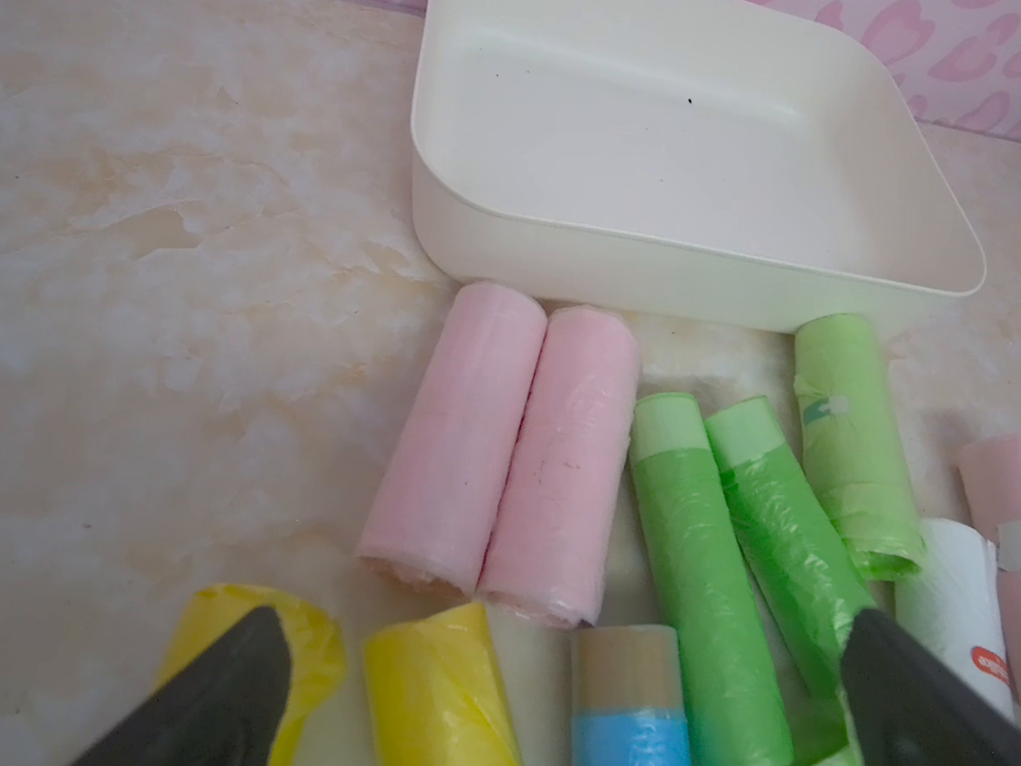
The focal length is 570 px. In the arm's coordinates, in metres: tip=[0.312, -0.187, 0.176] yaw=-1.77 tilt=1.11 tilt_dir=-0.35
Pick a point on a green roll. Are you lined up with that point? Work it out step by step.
Green roll: pixel (732, 693)
Where the gripper would land, going straight down: (453, 694)
Offset right in the image ≈ 0.109 m
Offset up in the image ≈ 0.003 m
Image right, in the arm's axes = (cos(yaw), sin(yaw)) = (cos(-1.77), sin(-1.77)) = (-0.198, -0.980)
Image up, in the arm's axes = (-sin(yaw), cos(yaw)) = (0.980, -0.198)
Move = offset right * image right + offset up * image up = 0.109 * (-0.198, -0.980) + 0.003 * (0.980, -0.198) = (-0.019, -0.107) m
Target = tip + move = (0.312, -0.187) + (-0.019, -0.107) = (0.293, -0.294) m
Distance to move = sqrt((-0.019)^2 + (-0.107)^2) = 0.109 m
Lined up (within 0.02 m)? 0.109 >= 0.02, so no
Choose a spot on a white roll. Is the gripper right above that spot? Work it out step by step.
White roll: pixel (948, 608)
Where the gripper would land, going straight down: (453, 694)
Offset right in the image ≈ 0.228 m
Offset up in the image ≈ 0.036 m
Image right, in the arm's axes = (cos(yaw), sin(yaw)) = (cos(-1.77), sin(-1.77)) = (-0.198, -0.980)
Image up, in the arm's axes = (-sin(yaw), cos(yaw)) = (0.980, -0.198)
Move = offset right * image right + offset up * image up = 0.228 * (-0.198, -0.980) + 0.036 * (0.980, -0.198) = (-0.010, -0.231) m
Target = tip + move = (0.312, -0.187) + (-0.010, -0.231) = (0.302, -0.418) m
Distance to move = sqrt((-0.010)^2 + (-0.231)^2) = 0.231 m
Lined up (within 0.02 m)? 0.231 >= 0.02, so no
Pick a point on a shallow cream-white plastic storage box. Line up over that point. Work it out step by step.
Shallow cream-white plastic storage box: pixel (675, 151)
Where the gripper would land, going straight down: (453, 694)
Offset right in the image ≈ 0.139 m
Offset up in the image ≈ 0.341 m
Image right, in the arm's axes = (cos(yaw), sin(yaw)) = (cos(-1.77), sin(-1.77)) = (-0.198, -0.980)
Image up, in the arm's axes = (-sin(yaw), cos(yaw)) = (0.980, -0.198)
Move = offset right * image right + offset up * image up = 0.139 * (-0.198, -0.980) + 0.341 * (0.980, -0.198) = (0.307, -0.204) m
Target = tip + move = (0.312, -0.187) + (0.307, -0.204) = (0.619, -0.391) m
Distance to move = sqrt(0.307^2 + (-0.204)^2) = 0.369 m
Lined up before moving (within 0.02 m)? 0.369 >= 0.02, so no
